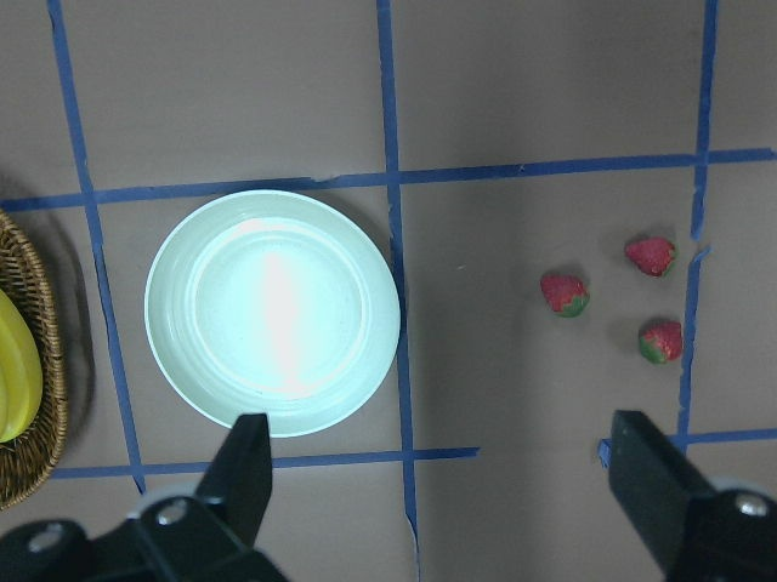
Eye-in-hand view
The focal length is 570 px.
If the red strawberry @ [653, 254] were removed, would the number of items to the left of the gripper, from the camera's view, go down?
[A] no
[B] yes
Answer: A
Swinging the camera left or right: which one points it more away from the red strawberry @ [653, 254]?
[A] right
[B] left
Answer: B
